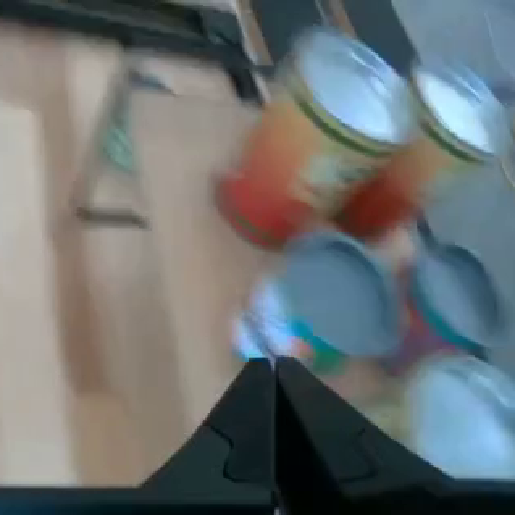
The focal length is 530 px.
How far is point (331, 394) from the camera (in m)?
0.085
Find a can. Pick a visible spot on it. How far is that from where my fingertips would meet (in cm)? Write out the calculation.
Where the fingertips would meet: at (267, 383), depth ≈ 10.9 cm
Can: at (336, 121), depth ≈ 22.9 cm
Ahead = object depth - fingertip depth = 22.9 - 10.9 = 12.0 cm
Right of the fingertips ≈ 4.2 cm
Down from the fingertips ≈ -9.4 cm
Straight-line distance = √(ahead² + right² + down²) = √(12.0² + 4.2² + (-9.4)²) = 15.8 cm
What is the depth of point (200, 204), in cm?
29.7
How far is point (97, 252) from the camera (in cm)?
42.4
